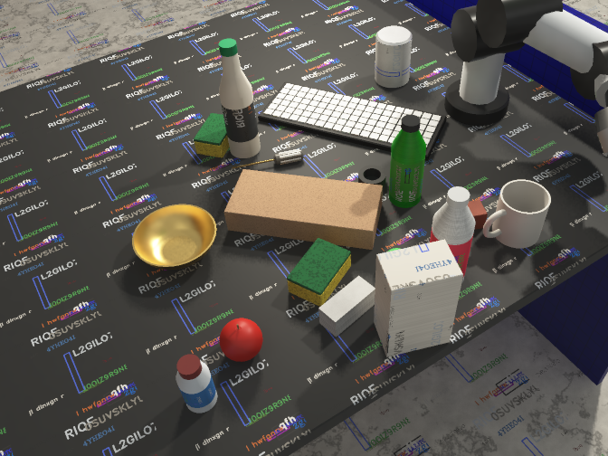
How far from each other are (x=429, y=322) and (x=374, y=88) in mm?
650

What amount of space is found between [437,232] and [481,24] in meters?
0.41

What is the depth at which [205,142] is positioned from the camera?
1.19 metres

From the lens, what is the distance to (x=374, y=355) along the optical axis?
0.89m

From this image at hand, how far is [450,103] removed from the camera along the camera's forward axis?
1.23m

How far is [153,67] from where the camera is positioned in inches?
56.56

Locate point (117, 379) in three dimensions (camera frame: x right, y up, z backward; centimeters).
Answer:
(-26.7, -21.7, -89.0)

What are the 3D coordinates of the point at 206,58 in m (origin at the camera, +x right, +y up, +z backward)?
(-0.227, 0.396, -1.449)

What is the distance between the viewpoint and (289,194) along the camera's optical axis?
1057 millimetres

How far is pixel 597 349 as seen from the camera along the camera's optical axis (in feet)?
5.04

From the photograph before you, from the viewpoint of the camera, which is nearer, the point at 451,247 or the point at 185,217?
the point at 451,247

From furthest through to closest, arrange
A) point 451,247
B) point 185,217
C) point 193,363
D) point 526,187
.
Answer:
point 185,217, point 526,187, point 451,247, point 193,363

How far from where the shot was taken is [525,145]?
3.860 ft

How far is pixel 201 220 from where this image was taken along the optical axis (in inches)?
41.75

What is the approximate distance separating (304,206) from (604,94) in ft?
1.71

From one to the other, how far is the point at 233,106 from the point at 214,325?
40.2 centimetres

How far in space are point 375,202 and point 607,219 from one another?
0.39 metres

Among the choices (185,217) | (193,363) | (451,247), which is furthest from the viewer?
(185,217)

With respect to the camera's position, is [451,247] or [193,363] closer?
[193,363]

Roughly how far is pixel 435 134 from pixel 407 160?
8.65 inches

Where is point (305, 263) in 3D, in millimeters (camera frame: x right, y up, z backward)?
(2, -56, -965)

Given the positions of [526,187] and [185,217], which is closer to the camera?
[526,187]

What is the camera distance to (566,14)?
3.290ft
